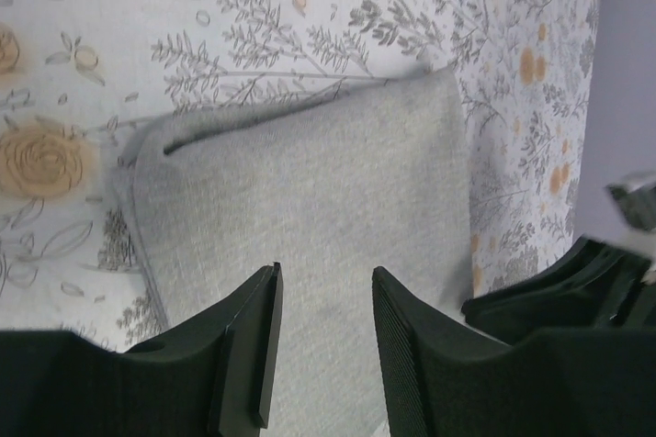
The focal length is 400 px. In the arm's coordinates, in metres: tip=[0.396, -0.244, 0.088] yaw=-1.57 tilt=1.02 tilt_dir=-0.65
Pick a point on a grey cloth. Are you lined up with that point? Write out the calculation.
Grey cloth: at (321, 188)
Where the gripper would land if it went straight down: (228, 245)
Gap right in the image ≈ 0.058 m
Gap up in the image ≈ 0.027 m
Image right, in the arm's axes = (cos(yaw), sin(yaw)) = (cos(-1.57), sin(-1.57)) = (0.001, -1.000)
Image up, in the arm's axes = (-sin(yaw), cos(yaw)) = (1.000, 0.001)
Move = gap right × image right + gap up × image up = 0.058 × (0.001, -1.000) + 0.027 × (1.000, 0.001) = (0.027, -0.058) m
Goal = tip + move = (0.396, -0.244) + (0.027, -0.058) = (0.423, -0.302) m
Length of the move = √(0.027² + (-0.058)²) = 0.064 m
Lined up (within 0.02 m)? 0.064 ≥ 0.02, so no
